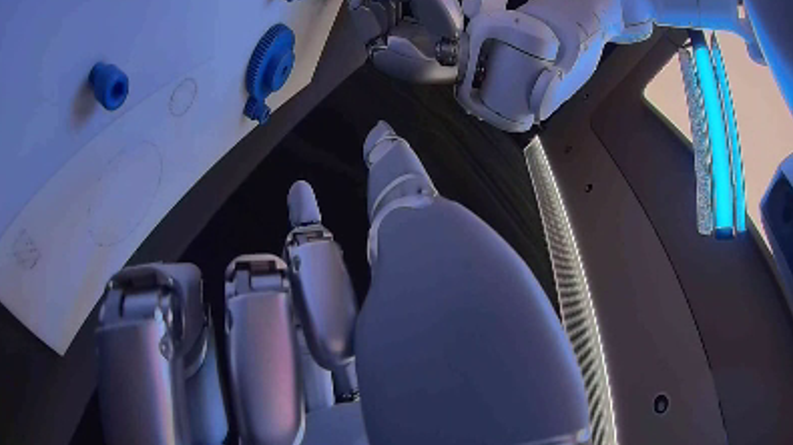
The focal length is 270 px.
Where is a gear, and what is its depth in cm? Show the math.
Position in the image: (268, 69)
Opposite edges: (245, 115), (288, 29)
Size in the image = √((288 - 245)² + (115 - 29)²) = 96 px
Actual size ≈ 7.5 cm
Depth = focal length · actual size / size in the image = 270 · 7.5 / 96 = 21.1 cm
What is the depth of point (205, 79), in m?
0.148
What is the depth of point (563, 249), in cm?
153.9
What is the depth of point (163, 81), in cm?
10.2
